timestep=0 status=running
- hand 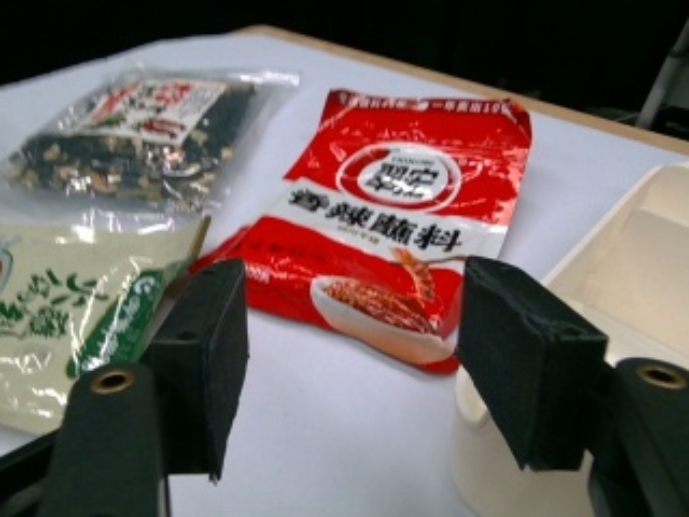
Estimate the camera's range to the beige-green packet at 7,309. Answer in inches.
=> The beige-green packet at 7,309 lies at roughly 9.0 inches from the camera.
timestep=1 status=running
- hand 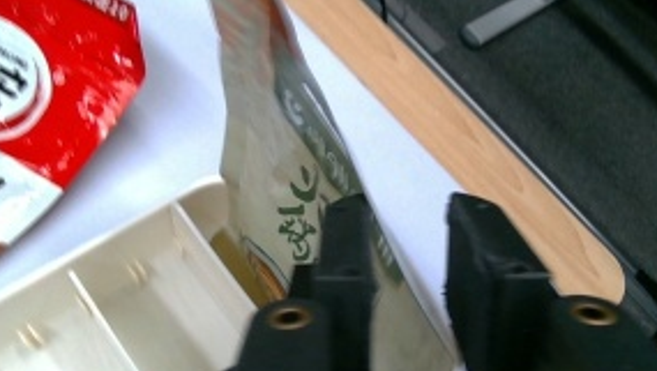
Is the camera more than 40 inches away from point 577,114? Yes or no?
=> Yes.
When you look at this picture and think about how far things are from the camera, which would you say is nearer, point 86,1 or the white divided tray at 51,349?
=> Of point 86,1 and the white divided tray at 51,349, nearest the camera position is the white divided tray at 51,349.
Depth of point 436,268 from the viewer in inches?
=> The scene depth at point 436,268 is 12.0 inches.
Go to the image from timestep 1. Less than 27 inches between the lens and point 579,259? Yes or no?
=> Yes.
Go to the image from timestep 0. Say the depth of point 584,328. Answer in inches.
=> The scene depth at point 584,328 is 2.9 inches.
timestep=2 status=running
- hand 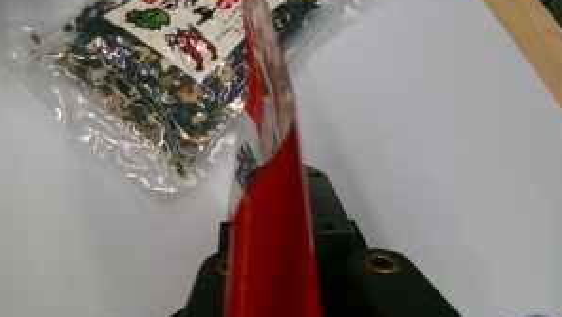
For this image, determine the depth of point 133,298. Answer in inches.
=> Point 133,298 lies at roughly 10.1 inches from the camera.
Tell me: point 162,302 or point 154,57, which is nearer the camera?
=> In the comparison between point 162,302 and point 154,57, the closer to the camera is point 162,302.
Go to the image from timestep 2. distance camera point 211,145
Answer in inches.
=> Point 211,145 sits 11.5 inches from the camera.
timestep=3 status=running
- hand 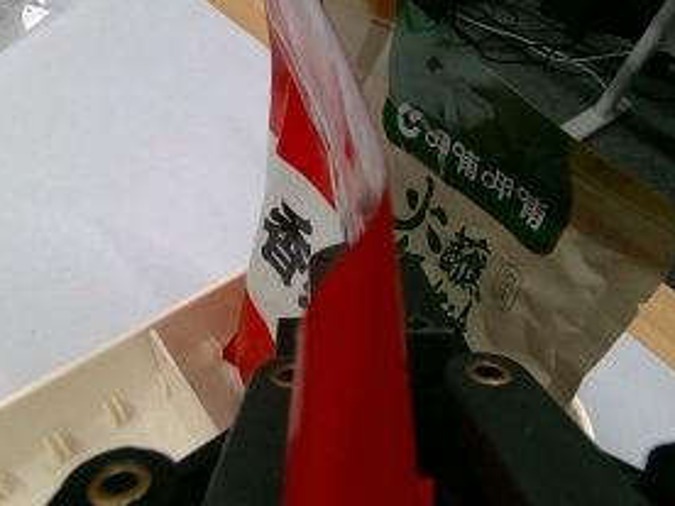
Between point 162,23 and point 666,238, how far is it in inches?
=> A string stretched from point 666,238 to point 162,23 would measure 16.4 inches.
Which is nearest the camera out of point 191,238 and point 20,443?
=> Of point 191,238 and point 20,443, the shallower in depth is point 20,443.
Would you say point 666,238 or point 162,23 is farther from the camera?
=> Comparing point 162,23 and point 666,238, the more distant object is point 162,23.
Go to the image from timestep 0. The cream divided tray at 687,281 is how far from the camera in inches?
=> Relative to the camera, the cream divided tray at 687,281 sits at a depth of 8.3 inches.
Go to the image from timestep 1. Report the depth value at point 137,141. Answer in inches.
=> Point 137,141 appears at a camera distance of 11.5 inches.
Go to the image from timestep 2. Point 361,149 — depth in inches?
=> By my estimate, point 361,149 is 12.5 inches from the camera.
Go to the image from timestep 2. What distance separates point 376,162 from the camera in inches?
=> The camera is separated from point 376,162 by 12.4 inches.
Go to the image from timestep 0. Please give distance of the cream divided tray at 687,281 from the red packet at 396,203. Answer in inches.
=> The straight-line distance between the cream divided tray at 687,281 and the red packet at 396,203 is 6.2 inches.
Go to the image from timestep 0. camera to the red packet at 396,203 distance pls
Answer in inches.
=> The distance from the camera to the red packet at 396,203 is 12.3 inches.
